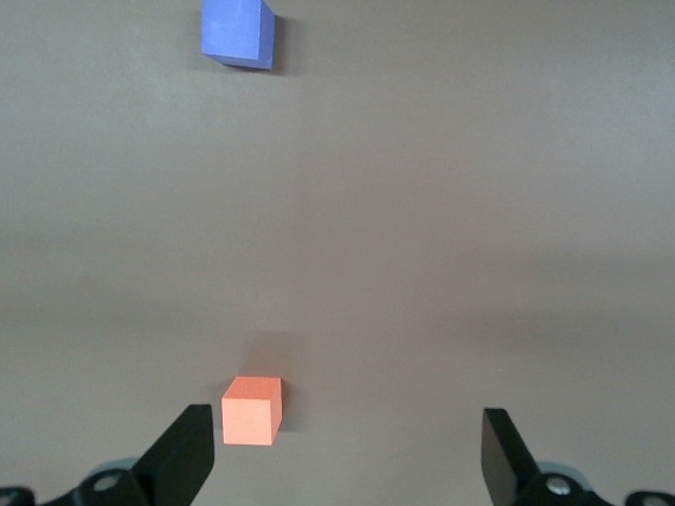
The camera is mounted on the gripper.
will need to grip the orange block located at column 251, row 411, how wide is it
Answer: The true width of the orange block located at column 251, row 411 is 7.6 cm.
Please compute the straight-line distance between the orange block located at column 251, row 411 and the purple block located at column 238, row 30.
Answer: The purple block located at column 238, row 30 lies at a distance from the orange block located at column 251, row 411 of about 43.4 cm.
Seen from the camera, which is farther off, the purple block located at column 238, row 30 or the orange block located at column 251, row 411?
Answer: In terms of distance to the camera, between the purple block located at column 238, row 30 and the orange block located at column 251, row 411 the larger belongs to the orange block.
